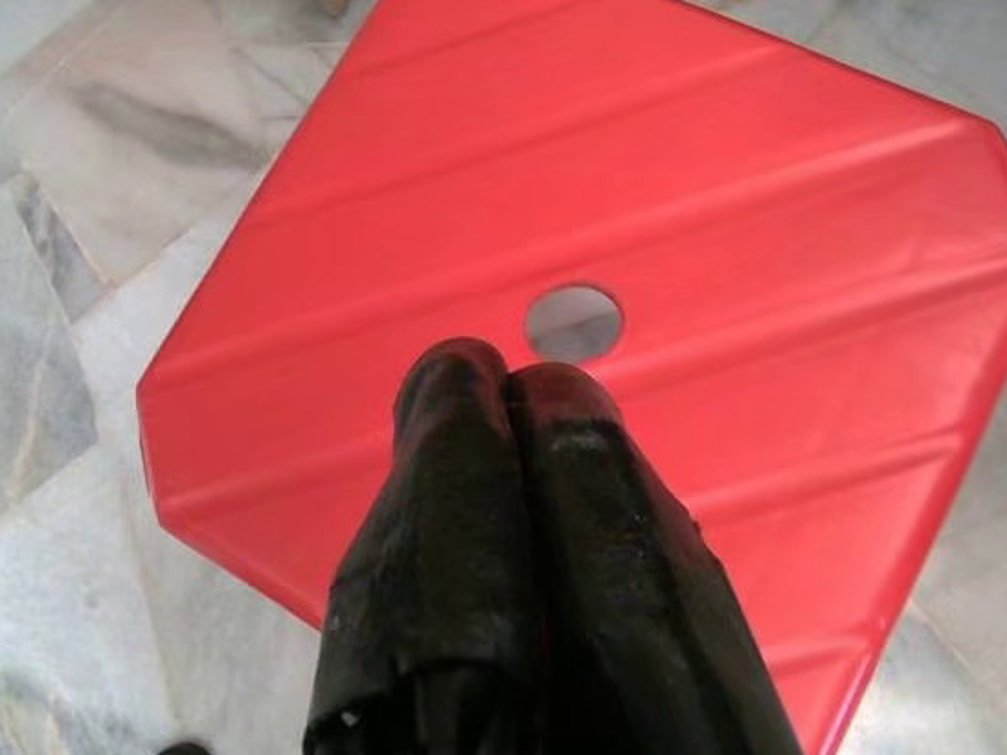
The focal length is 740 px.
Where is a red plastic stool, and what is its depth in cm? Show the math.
Position in the image: (667, 177)
Endpoints: (256, 194), (949, 508)
Size in pixels = √((949 - 256)² + (508 - 194)²) = 761 px
Real size ≈ 26.6 cm
Distance = focal length × real size / size in pixels = 740 × 26.6 / 761 = 25.9 cm
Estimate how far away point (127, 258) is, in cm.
80.9
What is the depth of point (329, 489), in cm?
25.7
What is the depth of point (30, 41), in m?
0.887
